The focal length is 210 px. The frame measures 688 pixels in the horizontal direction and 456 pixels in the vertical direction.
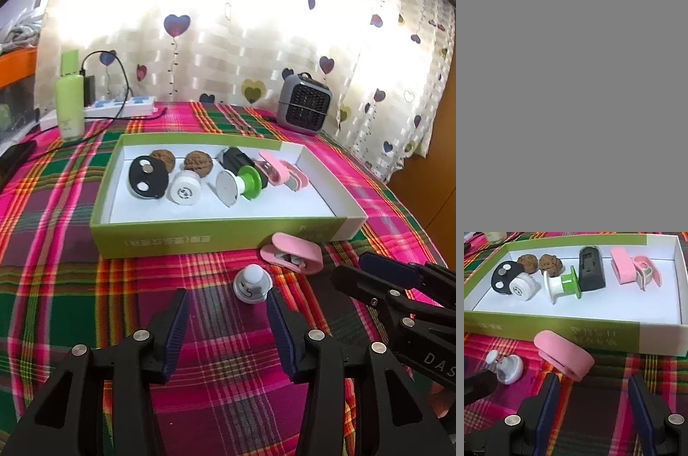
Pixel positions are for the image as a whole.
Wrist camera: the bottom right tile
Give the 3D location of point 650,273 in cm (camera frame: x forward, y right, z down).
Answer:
(20.3, 7.6, -7.3)

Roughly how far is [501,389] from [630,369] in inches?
4.10

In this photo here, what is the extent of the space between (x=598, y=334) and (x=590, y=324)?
12 mm

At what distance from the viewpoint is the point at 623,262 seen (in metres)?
0.208

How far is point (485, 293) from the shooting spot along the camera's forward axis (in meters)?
0.262

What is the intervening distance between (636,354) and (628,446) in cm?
7.1

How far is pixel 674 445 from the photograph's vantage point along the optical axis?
0.069 metres

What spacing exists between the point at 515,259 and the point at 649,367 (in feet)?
0.832

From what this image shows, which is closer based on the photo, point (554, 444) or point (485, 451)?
point (485, 451)

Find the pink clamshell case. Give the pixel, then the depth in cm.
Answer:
(564, 357), 15.0 cm

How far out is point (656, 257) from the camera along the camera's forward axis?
9.23 inches

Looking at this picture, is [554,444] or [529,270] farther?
[529,270]

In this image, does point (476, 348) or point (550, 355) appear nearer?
point (550, 355)

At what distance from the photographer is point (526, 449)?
7.2cm

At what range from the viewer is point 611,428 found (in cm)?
13.3

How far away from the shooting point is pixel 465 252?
39.6 centimetres

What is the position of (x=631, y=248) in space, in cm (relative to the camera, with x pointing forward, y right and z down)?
(23.5, 6.6, -11.6)

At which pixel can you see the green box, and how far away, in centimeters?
(515,325), 17.9 centimeters

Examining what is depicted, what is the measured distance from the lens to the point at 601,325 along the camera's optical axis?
0.147 meters
